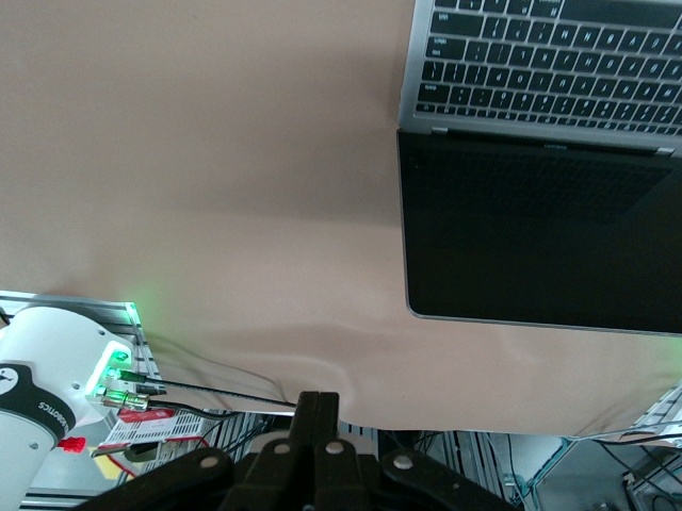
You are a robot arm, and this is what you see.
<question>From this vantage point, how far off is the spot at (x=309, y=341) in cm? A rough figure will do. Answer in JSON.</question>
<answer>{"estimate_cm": 59}</answer>
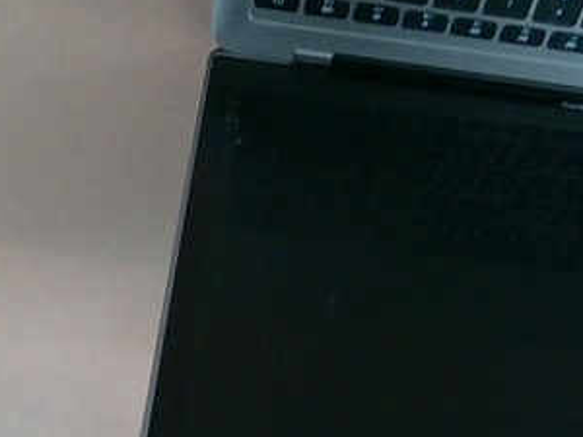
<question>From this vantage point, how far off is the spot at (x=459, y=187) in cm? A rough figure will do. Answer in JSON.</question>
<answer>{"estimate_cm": 27}</answer>
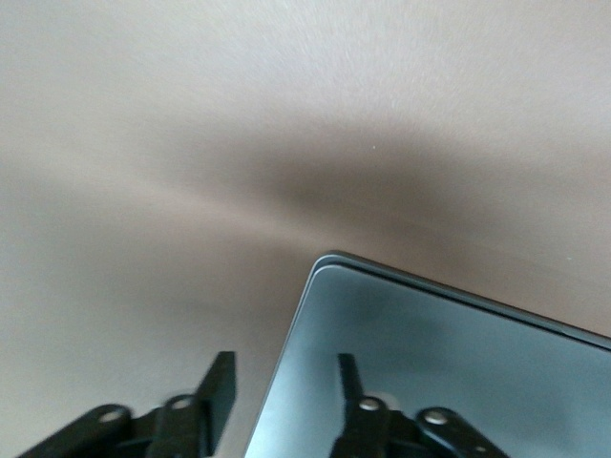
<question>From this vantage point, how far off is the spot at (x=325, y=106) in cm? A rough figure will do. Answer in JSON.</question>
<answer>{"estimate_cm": 15}</answer>
